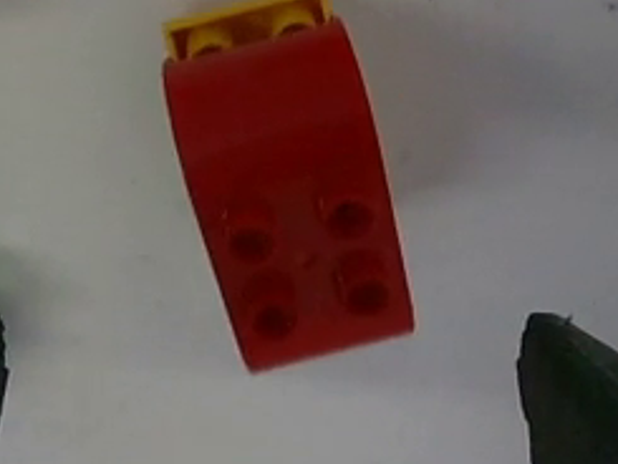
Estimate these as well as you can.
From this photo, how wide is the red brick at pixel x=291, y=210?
1.2 inches wide.

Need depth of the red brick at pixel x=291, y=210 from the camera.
6.4 inches or so.

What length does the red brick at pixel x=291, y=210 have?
My estimate is 2.2 inches.

